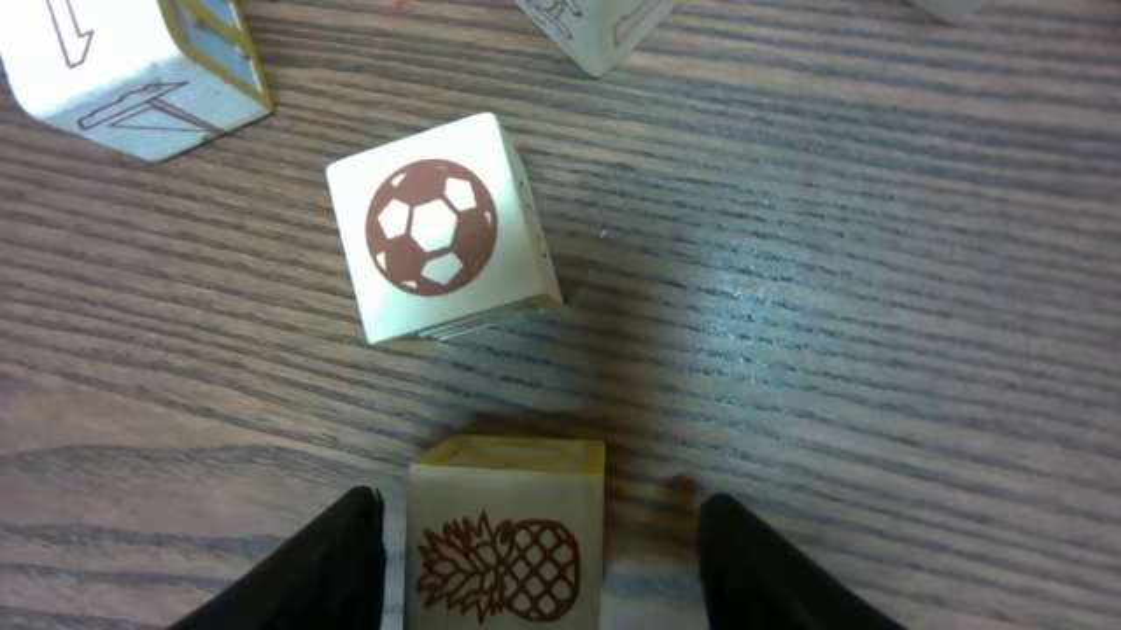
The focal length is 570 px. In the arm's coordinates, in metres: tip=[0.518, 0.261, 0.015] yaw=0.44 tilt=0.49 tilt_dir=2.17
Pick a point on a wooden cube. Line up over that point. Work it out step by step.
Wooden cube: at (503, 569)
Where the gripper would land: (554, 521)
Gap right in the picture ≈ -0.006 m
Gap up in the picture ≈ -0.004 m
Picture right, in the arm's axes = (cos(yaw), sin(yaw)) = (cos(0.44), sin(0.44)) = (0.905, 0.426)
Picture up, in the arm's axes = (-sin(yaw), cos(yaw)) = (-0.426, 0.905)
Move = gap right × picture right + gap up × picture up = -0.006 × (0.905, 0.426) + (-0.004) × (-0.426, 0.905) = (-0.004, -0.006) m
New position = tip + move = (0.518, 0.261) + (-0.004, -0.006) = (0.514, 0.255) m
Length of the move = √((-0.004)² + (-0.006)²) = 0.007 m
Lined up before the move (within 0.02 m)? 0.007 < 0.02, so yes
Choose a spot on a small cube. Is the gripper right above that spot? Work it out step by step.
Small cube: at (449, 263)
Where the gripper would land: (554, 521)
Gap right in the picture ≈ -0.016 m
Gap up in the picture ≈ 0.042 m
Picture right, in the arm's axes = (cos(yaw), sin(yaw)) = (cos(0.44), sin(0.44)) = (0.905, 0.426)
Picture up, in the arm's axes = (-sin(yaw), cos(yaw)) = (-0.426, 0.905)
Move = gap right × picture right + gap up × picture up = -0.016 × (0.905, 0.426) + 0.042 × (-0.426, 0.905) = (-0.032, 0.031) m
New position = tip + move = (0.518, 0.261) + (-0.032, 0.031) = (0.486, 0.292) m
Length of the move = √((-0.032)² + 0.031²) = 0.045 m
Lined up (within 0.02 m)? 0.045 ≥ 0.02, so no
